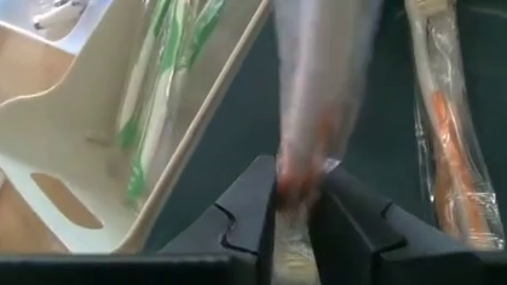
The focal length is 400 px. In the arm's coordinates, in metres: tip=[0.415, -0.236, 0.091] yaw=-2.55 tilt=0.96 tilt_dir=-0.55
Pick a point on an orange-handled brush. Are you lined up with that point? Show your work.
Orange-handled brush: pixel (453, 136)
Going straight down, the gripper lands at: (380, 220)
Error right in the picture ≈ 0.038 m
Error up in the picture ≈ 0.024 m
Picture right, in the arm's axes = (cos(yaw), sin(yaw)) = (cos(-2.55), sin(-2.55)) = (-0.830, -0.558)
Picture up, in the arm's axes = (-sin(yaw), cos(yaw)) = (0.558, -0.830)
Move = error right × picture right + error up × picture up = 0.038 × (-0.830, -0.558) + 0.024 × (0.558, -0.830) = (-0.018, -0.041) m
Target = tip + move = (0.415, -0.236) + (-0.018, -0.041) = (0.397, -0.277) m
Length of the move = √((-0.018)² + (-0.041)²) = 0.045 m
Lined up (within 0.02 m)? 0.045 ≥ 0.02, so no
